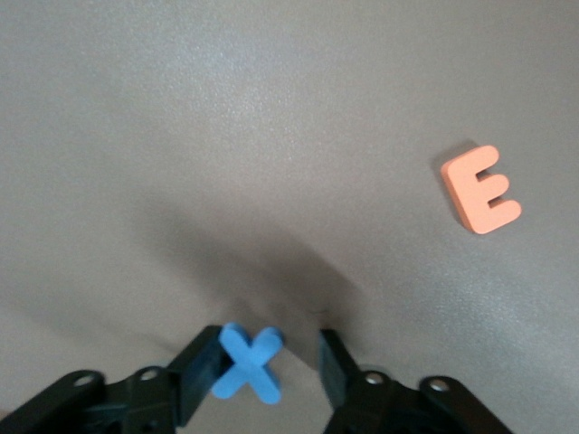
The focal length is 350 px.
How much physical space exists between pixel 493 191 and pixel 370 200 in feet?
0.154

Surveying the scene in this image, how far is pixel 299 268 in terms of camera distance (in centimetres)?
14.8

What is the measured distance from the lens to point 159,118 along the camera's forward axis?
0.142 metres

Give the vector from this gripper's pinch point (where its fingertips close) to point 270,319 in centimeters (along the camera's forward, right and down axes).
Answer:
(-1.3, 0.1, -2.0)

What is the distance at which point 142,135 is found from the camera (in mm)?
143

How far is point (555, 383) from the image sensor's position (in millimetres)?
153

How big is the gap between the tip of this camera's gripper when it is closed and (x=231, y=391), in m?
0.025

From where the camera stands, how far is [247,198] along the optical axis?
145 mm

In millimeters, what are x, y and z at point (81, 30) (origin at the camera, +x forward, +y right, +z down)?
(138, -83, -76)

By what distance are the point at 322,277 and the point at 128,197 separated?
88 mm

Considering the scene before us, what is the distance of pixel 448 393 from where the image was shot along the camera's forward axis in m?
0.104

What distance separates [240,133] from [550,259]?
0.457 feet

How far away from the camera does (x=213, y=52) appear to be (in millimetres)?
138

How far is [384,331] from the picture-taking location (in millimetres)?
151

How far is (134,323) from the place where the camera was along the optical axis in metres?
0.153

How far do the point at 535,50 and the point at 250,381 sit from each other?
0.176 metres

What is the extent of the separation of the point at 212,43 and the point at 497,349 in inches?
6.89

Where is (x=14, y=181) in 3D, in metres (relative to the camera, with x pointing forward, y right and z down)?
(0.146, -0.116, -0.017)

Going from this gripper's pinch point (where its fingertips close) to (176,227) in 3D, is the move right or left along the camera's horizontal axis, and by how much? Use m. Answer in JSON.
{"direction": "left", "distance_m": 0.038}

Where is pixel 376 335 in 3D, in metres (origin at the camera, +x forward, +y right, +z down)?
(0.151, 0.037, 0.050)

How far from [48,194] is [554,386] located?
0.765 feet
